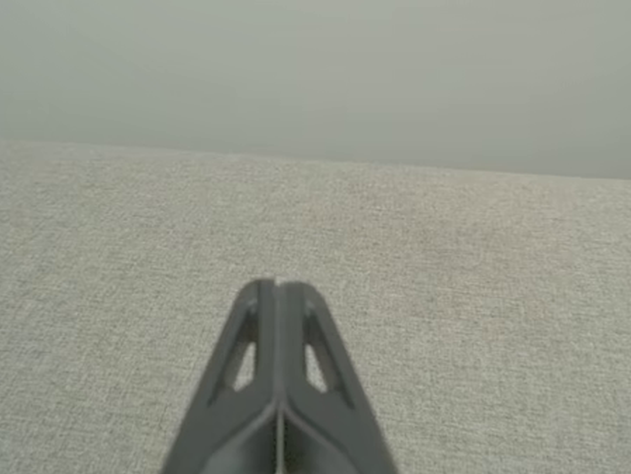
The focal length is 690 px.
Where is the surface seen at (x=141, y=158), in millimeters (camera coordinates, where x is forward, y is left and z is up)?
(476, 122, 55)

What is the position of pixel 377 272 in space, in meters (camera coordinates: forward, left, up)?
(0.351, -0.030, -0.017)

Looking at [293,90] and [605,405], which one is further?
[293,90]

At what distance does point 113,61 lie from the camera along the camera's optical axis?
686 mm

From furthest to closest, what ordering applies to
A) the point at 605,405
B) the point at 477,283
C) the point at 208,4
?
the point at 208,4 > the point at 477,283 > the point at 605,405

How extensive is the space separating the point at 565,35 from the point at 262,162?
29.5cm

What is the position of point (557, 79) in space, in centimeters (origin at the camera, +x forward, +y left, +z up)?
(61.8, -20.7, 13.6)

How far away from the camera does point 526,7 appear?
59.0 cm

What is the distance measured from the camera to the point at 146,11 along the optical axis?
65.1 centimetres

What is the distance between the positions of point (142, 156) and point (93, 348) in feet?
0.685

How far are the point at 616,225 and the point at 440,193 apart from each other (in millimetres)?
100

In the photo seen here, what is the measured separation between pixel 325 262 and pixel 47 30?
48.1 cm

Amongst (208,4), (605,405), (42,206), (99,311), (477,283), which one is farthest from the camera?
(208,4)

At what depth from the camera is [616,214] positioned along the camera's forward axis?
0.422m

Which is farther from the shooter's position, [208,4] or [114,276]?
[208,4]

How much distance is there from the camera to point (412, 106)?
654mm

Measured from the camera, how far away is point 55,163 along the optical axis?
0.458 m

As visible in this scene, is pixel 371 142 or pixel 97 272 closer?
pixel 97 272

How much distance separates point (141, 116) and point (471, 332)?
0.503 m

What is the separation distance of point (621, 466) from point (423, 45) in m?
0.442

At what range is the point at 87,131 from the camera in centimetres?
74.0

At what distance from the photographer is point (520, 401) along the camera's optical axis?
0.281 m

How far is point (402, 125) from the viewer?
66.7 cm
